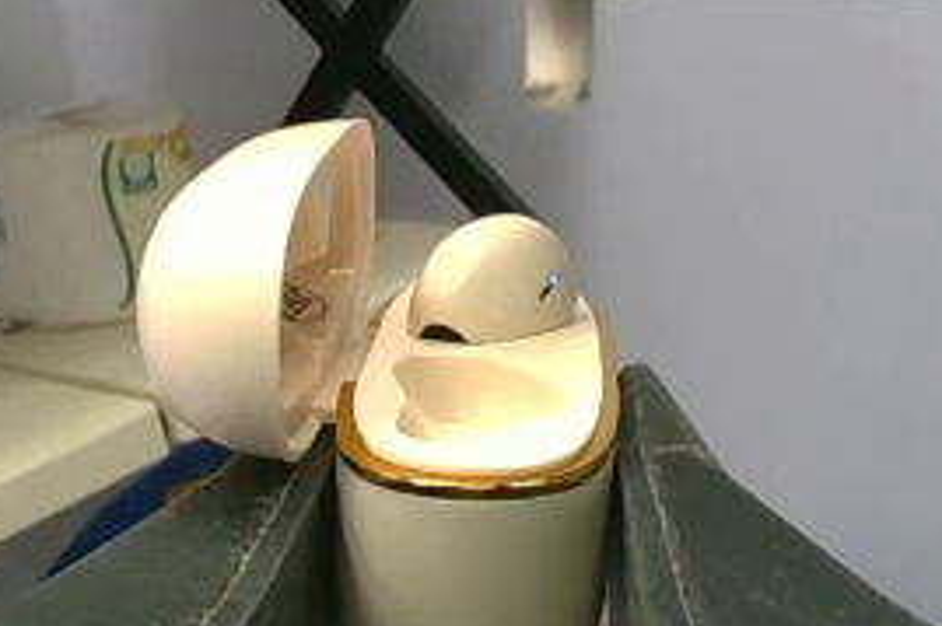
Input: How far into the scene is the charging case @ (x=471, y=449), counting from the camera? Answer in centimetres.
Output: Approximately 10.5cm.
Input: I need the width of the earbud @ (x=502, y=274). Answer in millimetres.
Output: Best guess: 16mm.
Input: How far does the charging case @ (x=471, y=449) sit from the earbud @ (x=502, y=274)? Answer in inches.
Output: 1.0in or so.
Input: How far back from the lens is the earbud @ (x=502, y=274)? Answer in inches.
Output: That's 5.0in.
